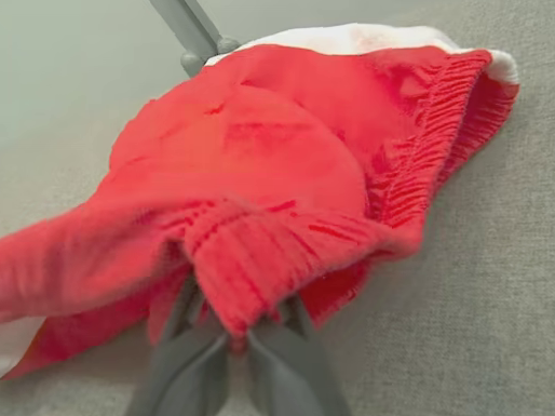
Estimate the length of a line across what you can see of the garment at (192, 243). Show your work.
Actual span ~ 24.6 cm
Edge pixels: (24, 372), (455, 45)
Apparent span = sqrt((455 - 24)**2 + (372 - 45)**2) = 541 px
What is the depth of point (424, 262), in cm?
18.5
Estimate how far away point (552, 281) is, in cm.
15.6
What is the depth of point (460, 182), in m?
0.20
